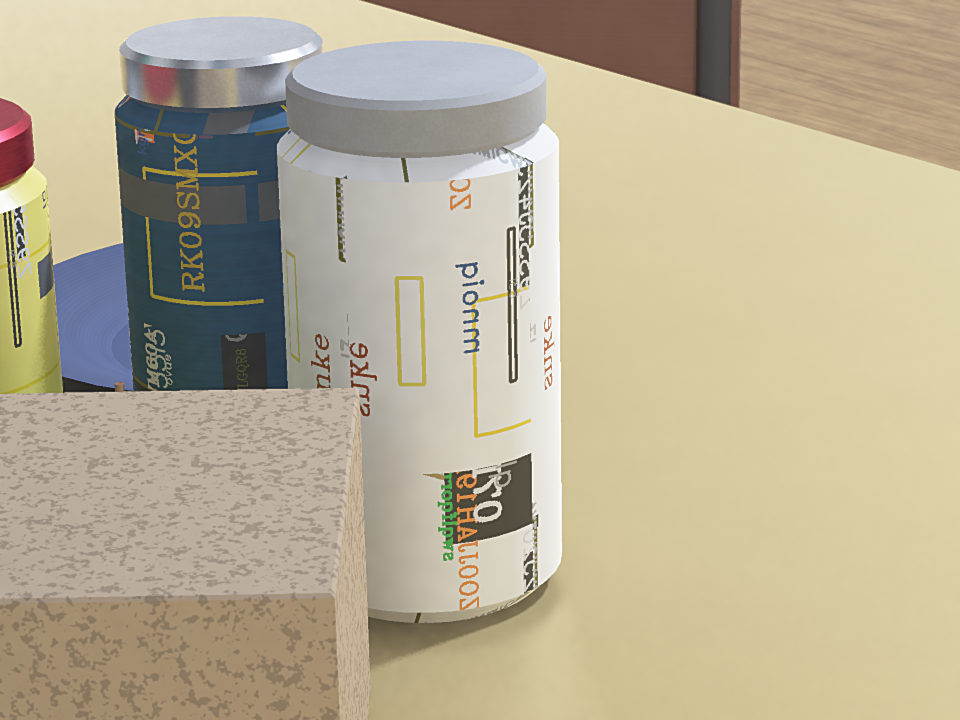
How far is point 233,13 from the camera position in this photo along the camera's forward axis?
1.42m

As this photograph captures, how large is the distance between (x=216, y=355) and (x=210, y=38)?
91 mm

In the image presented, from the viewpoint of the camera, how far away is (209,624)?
54.2cm

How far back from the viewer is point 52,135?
47.06 inches

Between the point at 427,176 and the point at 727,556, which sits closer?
the point at 427,176

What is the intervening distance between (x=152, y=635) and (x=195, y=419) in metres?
0.10

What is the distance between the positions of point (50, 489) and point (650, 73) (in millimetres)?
1553

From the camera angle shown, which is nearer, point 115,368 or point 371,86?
point 371,86

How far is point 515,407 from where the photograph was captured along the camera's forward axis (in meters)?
0.70

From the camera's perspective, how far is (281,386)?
2.498 feet

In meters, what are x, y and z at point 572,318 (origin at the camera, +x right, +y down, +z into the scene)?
(0.033, -0.015, 0.949)

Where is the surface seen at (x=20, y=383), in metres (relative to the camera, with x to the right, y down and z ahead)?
(-0.125, 0.006, 0.717)

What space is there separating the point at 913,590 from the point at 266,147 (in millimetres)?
218

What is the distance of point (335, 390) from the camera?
649 millimetres

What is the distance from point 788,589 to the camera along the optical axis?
733mm

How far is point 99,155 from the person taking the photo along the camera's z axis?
1163mm

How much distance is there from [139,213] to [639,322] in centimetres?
24.8

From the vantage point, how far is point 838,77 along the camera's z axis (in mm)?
5070

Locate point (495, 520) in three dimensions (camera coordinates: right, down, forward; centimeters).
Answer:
(0.4, 4.3, 70.6)

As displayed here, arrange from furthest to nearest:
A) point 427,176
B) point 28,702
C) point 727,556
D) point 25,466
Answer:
point 727,556 > point 427,176 > point 25,466 > point 28,702

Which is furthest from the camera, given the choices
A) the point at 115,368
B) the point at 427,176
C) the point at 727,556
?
the point at 115,368

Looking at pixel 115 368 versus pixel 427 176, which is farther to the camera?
pixel 115 368

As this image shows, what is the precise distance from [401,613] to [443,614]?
0.45 inches
